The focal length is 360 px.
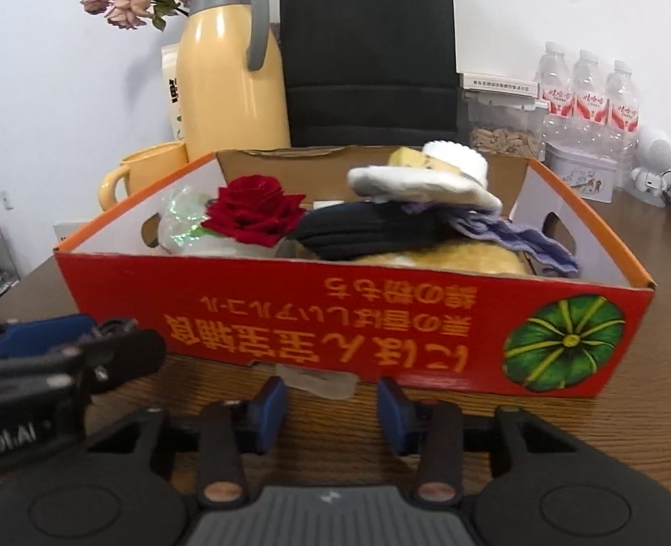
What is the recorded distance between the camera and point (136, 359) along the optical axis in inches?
4.65

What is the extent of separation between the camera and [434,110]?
453 millimetres

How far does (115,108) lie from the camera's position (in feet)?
2.330

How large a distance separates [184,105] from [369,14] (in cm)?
27.8

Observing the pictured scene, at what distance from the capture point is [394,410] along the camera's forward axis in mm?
103

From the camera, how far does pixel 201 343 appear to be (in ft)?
0.611

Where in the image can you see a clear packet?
(326,383)

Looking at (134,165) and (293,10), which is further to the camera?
(293,10)

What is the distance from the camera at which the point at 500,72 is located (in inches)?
19.22

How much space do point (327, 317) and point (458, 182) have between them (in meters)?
0.078

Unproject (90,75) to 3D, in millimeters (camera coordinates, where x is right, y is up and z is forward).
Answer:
(-617, 519, 673)

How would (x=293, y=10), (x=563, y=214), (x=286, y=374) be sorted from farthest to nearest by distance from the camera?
(x=293, y=10) → (x=563, y=214) → (x=286, y=374)

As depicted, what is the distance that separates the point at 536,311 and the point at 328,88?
46.2 centimetres

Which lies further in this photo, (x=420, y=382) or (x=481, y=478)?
(x=420, y=382)

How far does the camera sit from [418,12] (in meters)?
0.388

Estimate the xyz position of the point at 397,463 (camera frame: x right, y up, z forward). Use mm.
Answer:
(26, -79, 136)

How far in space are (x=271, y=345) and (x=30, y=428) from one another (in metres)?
0.121

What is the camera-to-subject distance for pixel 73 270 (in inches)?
6.98
